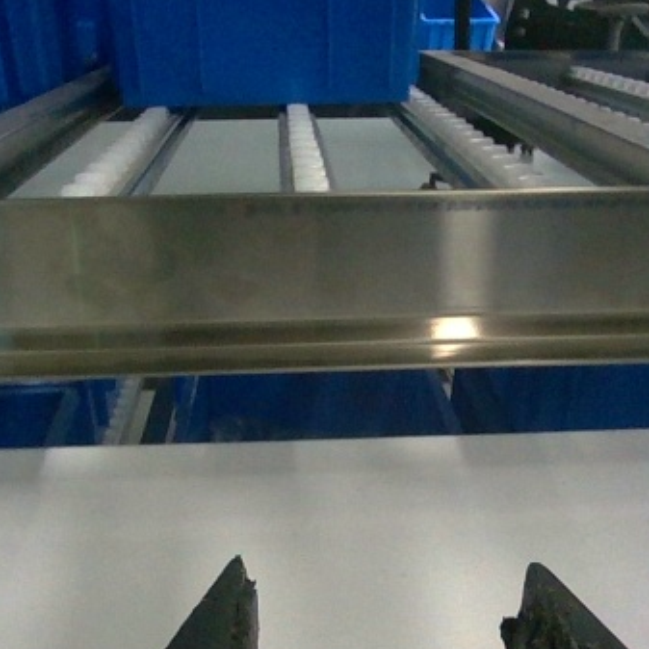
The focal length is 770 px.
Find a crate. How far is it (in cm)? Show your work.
Location: (181, 45)
Edge pixels: (112, 20), (416, 20)
Size in the image = 416 - 112 = 304 px
Physical size ≈ 31.8 cm
Distance = focal length · physical size / size in the image = 770 · 31.8 / 304 = 80.5 cm
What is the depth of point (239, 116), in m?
0.85
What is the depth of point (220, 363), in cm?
43.6
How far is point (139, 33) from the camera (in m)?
0.80
